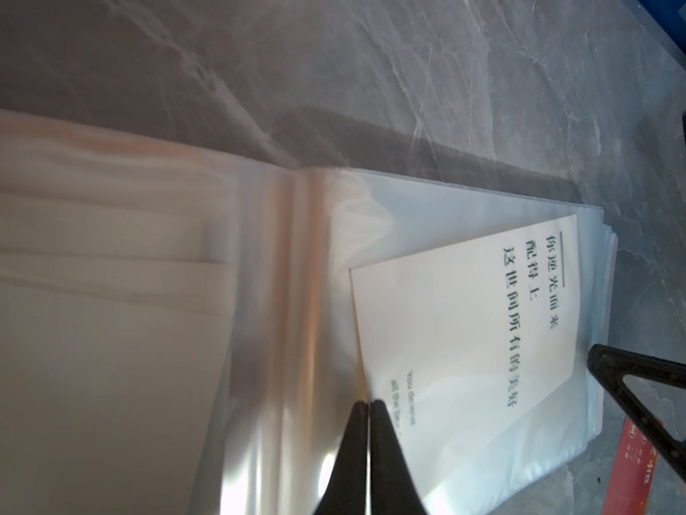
the red card @ (x=633, y=473) alignment move from the tool axis (cm):
right by 23.5, then down by 19.3
sensor-to-red card @ (x=633, y=473) distance (cm):
25.8
